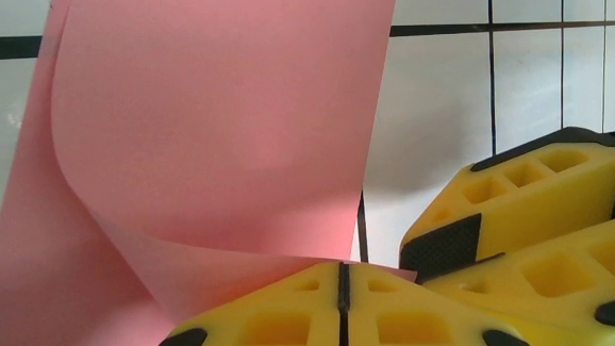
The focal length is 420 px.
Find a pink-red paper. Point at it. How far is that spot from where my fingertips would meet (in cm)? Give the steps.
Where the fingertips would meet: pixel (344, 283), depth ≈ 9.4 cm
Pink-red paper: pixel (187, 169), depth ≈ 10.0 cm
Forward = object depth - fingertip depth = 10.0 - 9.4 = 0.6 cm
Right of the fingertips ≈ -3.7 cm
Down from the fingertips ≈ -2.5 cm
Total distance = sqrt(forward^2 + right^2 + down^2) = sqrt(0.6^2 + (-3.7)^2 + (-2.5)^2) = 4.5 cm
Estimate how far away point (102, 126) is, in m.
0.087
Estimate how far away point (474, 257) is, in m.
0.109
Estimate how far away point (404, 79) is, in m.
0.157
